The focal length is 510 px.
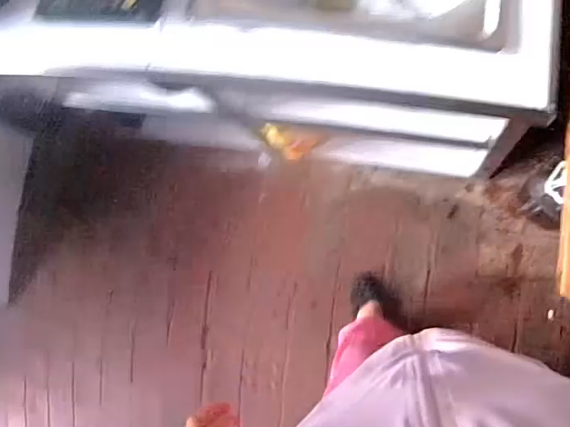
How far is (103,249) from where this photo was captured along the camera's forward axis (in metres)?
1.581

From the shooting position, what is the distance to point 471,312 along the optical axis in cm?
123.5

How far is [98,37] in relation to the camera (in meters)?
0.795

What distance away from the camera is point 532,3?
621 mm

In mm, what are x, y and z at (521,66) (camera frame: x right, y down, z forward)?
(317, -203, 614)

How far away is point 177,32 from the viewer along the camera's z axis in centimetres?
77.1

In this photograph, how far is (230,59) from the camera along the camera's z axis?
2.431ft

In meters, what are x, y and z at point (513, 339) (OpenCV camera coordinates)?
(0.589, 0.352, 1.225)

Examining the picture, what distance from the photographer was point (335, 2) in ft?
2.612

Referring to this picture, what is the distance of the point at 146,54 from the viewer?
78.7cm

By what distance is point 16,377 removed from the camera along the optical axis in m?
1.711
